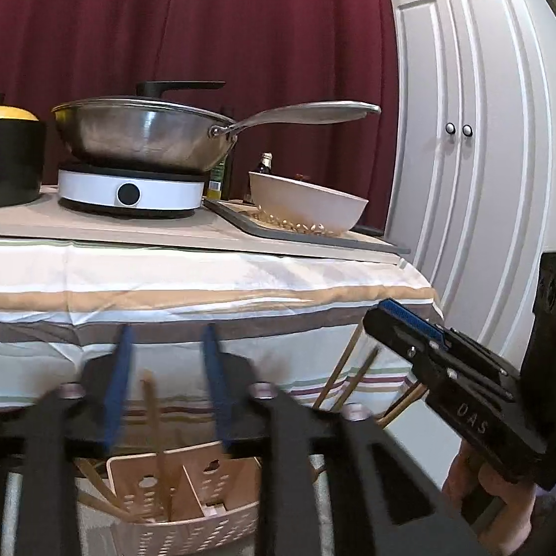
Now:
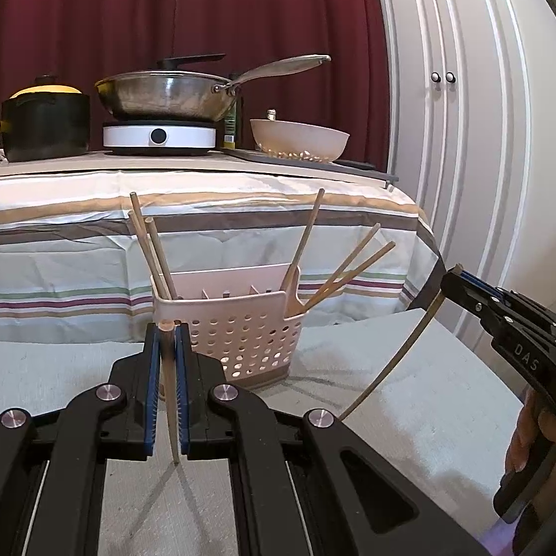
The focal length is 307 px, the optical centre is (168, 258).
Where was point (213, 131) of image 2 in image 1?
[200, 186]
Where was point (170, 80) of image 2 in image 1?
[151, 115]
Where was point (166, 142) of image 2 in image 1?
[139, 203]
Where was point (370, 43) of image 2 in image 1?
[383, 84]
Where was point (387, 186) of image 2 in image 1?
[400, 262]
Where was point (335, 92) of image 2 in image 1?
[337, 136]
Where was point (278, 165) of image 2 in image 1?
[284, 241]
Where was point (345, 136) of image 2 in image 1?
[362, 204]
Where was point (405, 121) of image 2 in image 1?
[409, 173]
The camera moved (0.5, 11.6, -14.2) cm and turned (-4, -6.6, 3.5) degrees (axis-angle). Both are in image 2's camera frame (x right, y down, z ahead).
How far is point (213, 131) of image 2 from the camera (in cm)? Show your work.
In image 1: (200, 186)
Lens distortion: too large to triangulate
Depth by eye ≈ 61.9 cm
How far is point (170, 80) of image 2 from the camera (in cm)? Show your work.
In image 1: (151, 115)
Lens distortion: too large to triangulate
Depth by eye ≈ 49.7 cm
